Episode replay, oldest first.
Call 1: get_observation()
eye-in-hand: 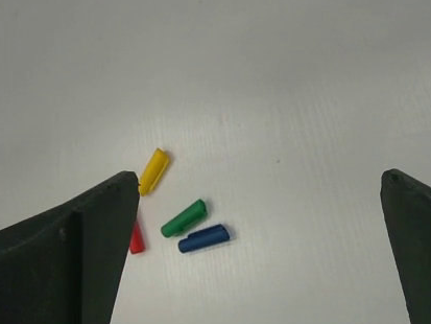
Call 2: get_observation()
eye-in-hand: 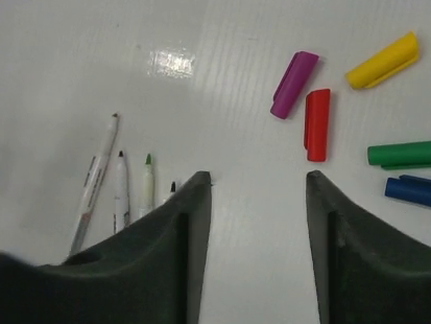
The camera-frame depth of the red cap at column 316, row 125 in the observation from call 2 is 0.230 m.
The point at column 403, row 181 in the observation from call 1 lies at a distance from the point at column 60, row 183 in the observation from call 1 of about 0.345 m.
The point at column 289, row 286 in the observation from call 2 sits 0.254 m from the camera.
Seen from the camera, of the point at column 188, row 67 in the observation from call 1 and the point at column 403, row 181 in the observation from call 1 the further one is the point at column 188, row 67 in the observation from call 1.
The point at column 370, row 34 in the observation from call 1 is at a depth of 0.290 m.
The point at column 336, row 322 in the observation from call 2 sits 0.086 m from the camera.
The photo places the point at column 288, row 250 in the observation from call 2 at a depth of 0.252 m.
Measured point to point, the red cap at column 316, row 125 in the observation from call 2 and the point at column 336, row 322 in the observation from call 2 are 0.157 m apart.
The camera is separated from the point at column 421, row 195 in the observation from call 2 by 0.206 m.
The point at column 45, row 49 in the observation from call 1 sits 0.440 m from the camera.
